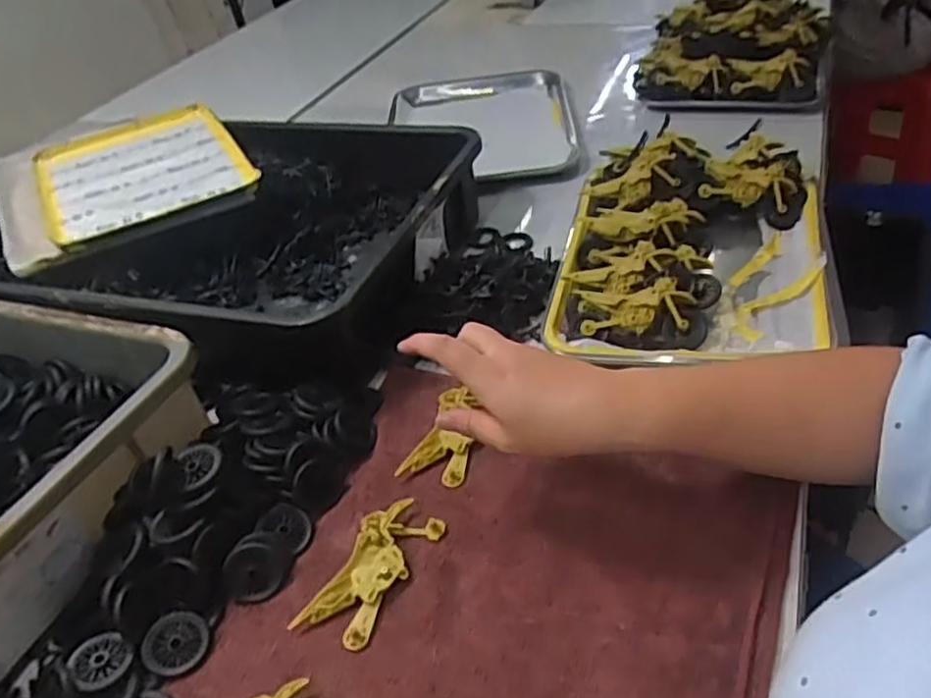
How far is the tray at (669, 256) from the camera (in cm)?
68.9
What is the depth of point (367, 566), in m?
0.456
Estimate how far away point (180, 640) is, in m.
0.427
